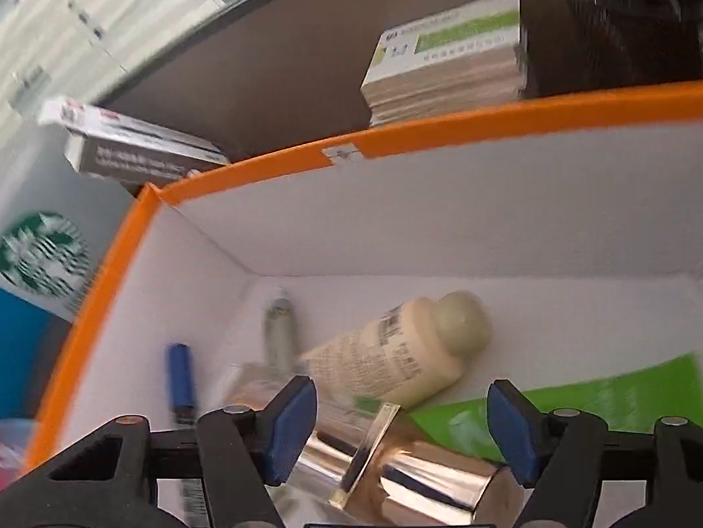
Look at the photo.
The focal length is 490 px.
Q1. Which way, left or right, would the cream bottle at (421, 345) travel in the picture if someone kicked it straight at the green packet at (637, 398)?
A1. right

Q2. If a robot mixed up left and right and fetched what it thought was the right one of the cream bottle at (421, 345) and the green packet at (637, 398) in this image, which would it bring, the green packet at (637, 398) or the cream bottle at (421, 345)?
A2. the cream bottle

